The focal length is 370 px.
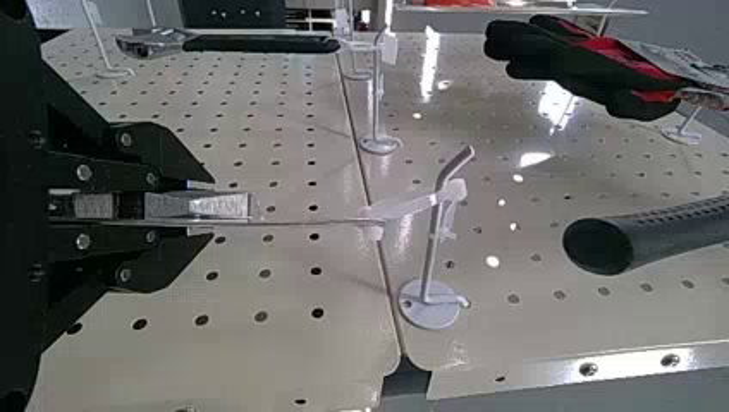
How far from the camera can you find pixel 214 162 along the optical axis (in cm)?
29.6

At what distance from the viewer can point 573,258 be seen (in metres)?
0.129

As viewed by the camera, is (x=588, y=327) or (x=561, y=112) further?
(x=561, y=112)

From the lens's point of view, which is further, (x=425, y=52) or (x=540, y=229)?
(x=425, y=52)

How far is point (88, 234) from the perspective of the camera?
0.091m

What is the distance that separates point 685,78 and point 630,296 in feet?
0.630

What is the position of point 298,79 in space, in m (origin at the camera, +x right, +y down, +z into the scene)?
(-0.081, -0.155, 0.444)

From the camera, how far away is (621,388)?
910 millimetres

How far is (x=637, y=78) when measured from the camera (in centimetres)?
27.7

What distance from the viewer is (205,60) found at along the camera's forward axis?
0.477m

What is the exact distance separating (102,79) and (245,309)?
37.5 cm

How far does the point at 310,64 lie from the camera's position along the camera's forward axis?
1.610ft

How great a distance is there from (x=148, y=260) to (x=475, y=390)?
162 millimetres

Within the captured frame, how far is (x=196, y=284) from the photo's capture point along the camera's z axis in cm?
20.3

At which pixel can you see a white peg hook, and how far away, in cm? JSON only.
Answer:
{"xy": [435, 232], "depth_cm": 16.3}

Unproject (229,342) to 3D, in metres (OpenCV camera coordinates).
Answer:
(-0.066, 0.065, 0.178)

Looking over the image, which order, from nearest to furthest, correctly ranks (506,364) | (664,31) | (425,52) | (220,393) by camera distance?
(220,393) → (506,364) → (425,52) → (664,31)

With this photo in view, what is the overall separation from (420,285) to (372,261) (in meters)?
0.033
